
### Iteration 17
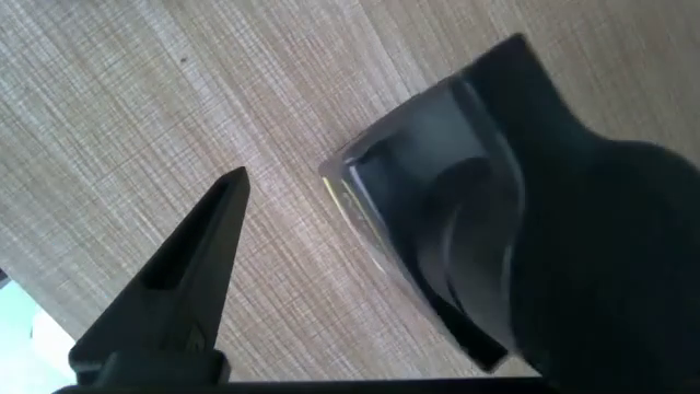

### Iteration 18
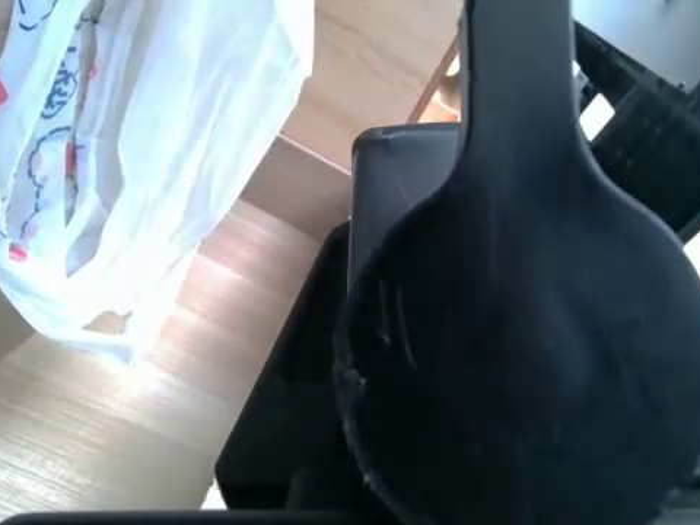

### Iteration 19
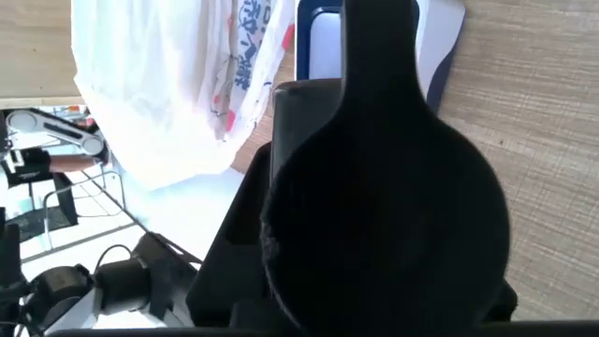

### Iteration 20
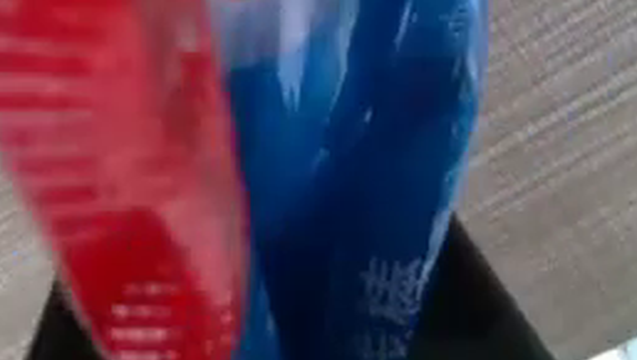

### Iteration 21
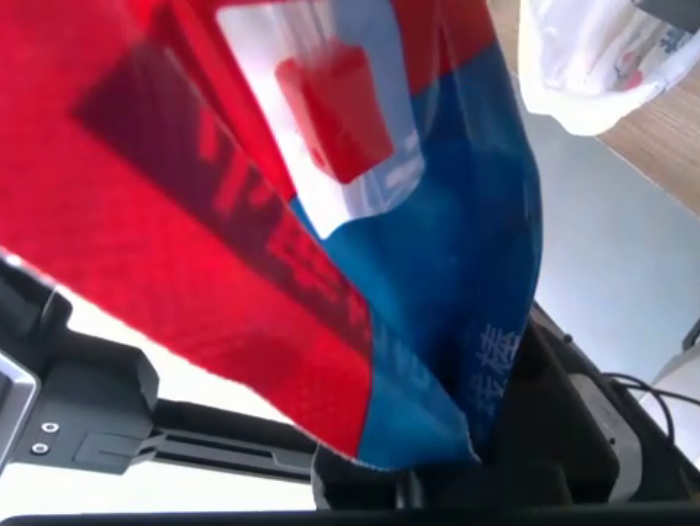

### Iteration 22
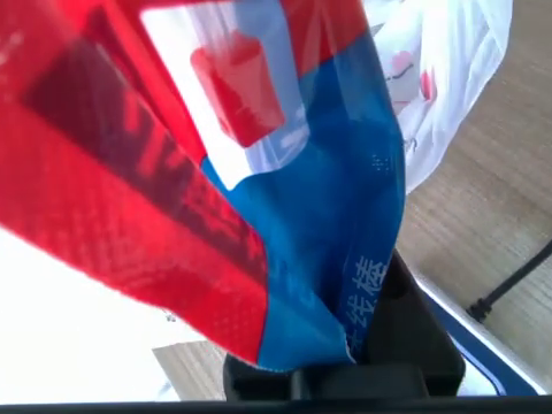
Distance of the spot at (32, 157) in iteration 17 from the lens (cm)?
16.1

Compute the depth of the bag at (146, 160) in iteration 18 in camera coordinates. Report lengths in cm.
44.3

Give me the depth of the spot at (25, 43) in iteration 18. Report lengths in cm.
28.0

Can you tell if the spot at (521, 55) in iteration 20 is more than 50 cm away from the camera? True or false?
false

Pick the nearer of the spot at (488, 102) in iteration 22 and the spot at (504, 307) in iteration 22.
spot at (504, 307) in iteration 22

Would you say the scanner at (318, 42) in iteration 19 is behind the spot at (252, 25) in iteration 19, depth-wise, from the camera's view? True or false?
false

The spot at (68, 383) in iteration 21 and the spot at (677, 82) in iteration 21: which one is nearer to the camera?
spot at (68, 383) in iteration 21

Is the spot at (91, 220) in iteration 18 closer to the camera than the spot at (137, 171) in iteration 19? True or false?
false

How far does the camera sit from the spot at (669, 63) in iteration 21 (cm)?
41.3

